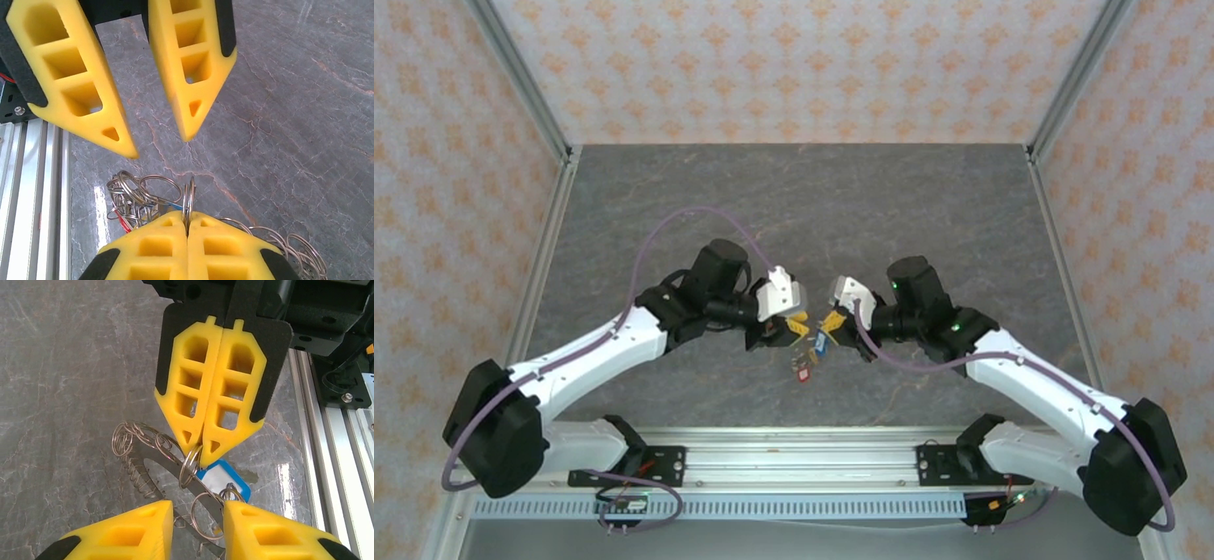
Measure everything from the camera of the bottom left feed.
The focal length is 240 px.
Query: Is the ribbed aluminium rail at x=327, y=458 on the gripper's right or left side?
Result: right
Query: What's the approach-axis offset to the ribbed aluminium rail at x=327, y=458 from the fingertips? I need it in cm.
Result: 17.9 cm
